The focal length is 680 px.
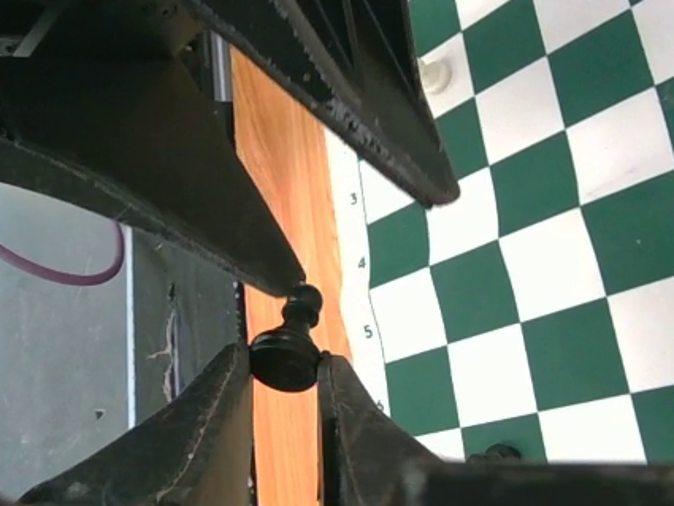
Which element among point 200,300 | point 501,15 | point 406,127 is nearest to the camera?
point 406,127

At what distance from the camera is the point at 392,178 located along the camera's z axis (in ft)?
0.505

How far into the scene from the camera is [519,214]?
29.4cm

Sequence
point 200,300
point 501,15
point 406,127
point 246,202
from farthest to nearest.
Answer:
point 200,300
point 501,15
point 246,202
point 406,127

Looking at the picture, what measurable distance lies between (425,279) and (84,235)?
37.4 cm

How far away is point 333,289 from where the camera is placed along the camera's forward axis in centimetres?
36.6

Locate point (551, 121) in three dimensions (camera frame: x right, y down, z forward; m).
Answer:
(0.090, -0.055, 0.293)

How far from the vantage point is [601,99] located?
0.278 m

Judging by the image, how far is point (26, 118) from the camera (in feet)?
0.506

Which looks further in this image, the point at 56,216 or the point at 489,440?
the point at 56,216

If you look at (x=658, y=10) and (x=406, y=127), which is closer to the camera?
(x=406, y=127)

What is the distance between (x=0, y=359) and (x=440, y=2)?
0.557 metres

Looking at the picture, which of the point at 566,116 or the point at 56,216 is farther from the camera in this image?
the point at 56,216

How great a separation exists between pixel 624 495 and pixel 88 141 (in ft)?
0.510

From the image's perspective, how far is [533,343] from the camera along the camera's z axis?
0.278 meters

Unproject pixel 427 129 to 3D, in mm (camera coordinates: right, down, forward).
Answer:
(21, -29, 162)

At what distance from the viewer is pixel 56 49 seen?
0.166 meters

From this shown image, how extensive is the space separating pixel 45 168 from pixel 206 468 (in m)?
0.105

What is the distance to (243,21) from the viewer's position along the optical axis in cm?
12.8

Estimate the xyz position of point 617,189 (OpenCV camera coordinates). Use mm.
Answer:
(108, -24, 266)

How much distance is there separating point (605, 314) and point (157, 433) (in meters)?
0.209

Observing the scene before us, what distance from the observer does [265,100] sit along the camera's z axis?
0.441m

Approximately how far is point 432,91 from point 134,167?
0.666ft
